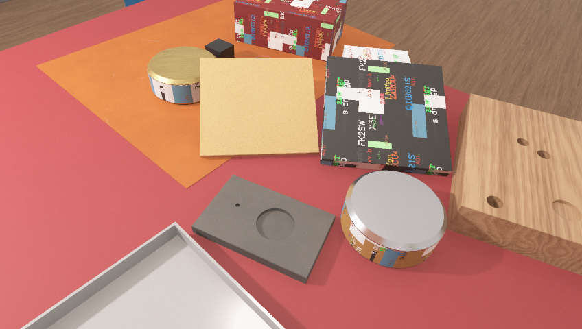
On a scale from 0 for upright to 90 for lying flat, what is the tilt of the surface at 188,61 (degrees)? 90
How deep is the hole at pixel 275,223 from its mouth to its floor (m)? 0.004
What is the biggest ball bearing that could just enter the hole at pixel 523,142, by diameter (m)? 0.012
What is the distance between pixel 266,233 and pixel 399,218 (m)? 0.110
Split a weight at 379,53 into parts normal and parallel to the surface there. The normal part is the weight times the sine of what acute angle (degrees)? 90
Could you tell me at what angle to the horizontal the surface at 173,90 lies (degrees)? 90
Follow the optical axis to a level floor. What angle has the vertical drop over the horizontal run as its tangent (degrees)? 46
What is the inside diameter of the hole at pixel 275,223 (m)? 0.034
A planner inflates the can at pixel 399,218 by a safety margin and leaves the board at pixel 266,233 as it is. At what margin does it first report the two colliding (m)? 0.005
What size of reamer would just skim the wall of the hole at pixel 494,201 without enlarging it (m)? 0.014
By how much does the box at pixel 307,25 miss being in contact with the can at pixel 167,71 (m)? 0.093
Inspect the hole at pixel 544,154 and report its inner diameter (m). 0.013
